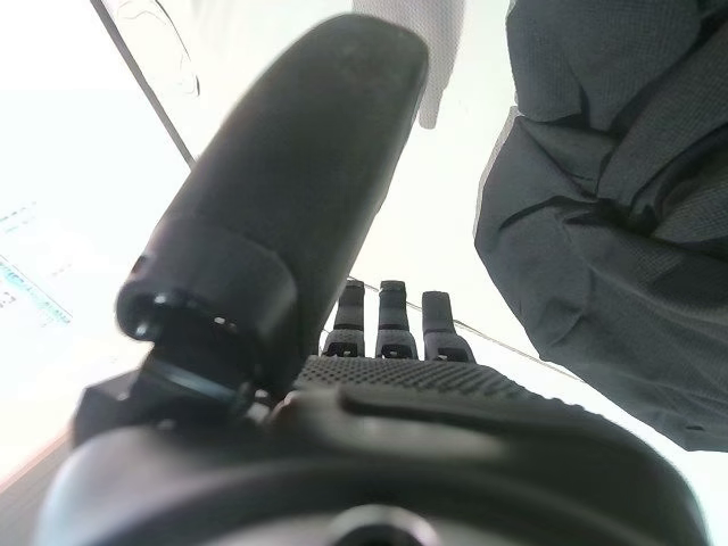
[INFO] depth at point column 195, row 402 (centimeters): 6
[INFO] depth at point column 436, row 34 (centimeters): 32
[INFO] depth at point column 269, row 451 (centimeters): 5
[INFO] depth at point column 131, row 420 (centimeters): 6
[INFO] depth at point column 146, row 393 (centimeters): 6
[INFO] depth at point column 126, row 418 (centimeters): 6
